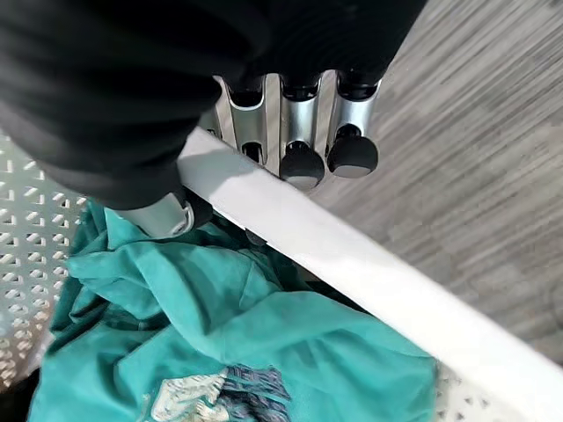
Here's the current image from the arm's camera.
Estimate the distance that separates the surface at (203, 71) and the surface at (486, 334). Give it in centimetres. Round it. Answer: 14 centimetres
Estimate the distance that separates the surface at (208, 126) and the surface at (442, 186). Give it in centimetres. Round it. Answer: 66 centimetres
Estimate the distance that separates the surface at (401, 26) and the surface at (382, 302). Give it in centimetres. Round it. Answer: 10 centimetres
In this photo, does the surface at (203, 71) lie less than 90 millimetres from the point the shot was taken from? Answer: yes
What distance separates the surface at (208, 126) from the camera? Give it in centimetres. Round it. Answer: 14 centimetres
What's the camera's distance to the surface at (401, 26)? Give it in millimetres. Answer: 81 millimetres
